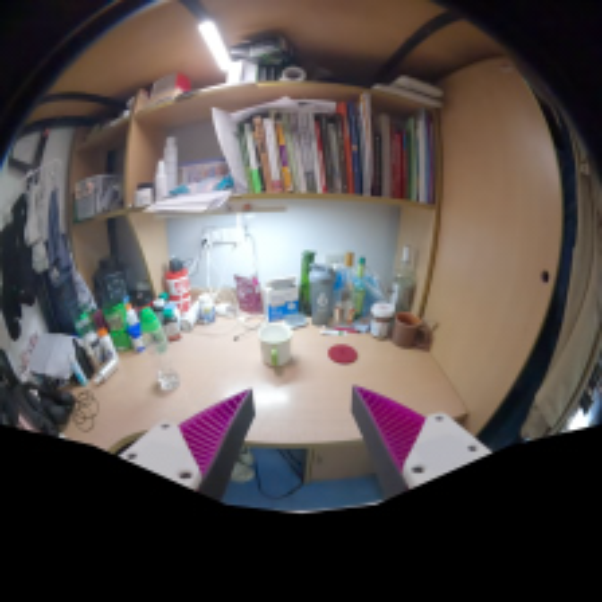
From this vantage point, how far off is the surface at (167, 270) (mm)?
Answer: approx. 884mm
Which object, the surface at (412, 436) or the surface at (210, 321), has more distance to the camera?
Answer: the surface at (210, 321)
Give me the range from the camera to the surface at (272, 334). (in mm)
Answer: approx. 693mm
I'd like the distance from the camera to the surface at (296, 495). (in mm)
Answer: approx. 892mm
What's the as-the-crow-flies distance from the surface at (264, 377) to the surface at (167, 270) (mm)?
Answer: approx. 638mm
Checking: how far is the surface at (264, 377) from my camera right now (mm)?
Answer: approx. 615mm
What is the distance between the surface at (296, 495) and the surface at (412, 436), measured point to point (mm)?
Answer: approx. 1253mm
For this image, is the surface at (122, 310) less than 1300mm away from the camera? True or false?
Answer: true
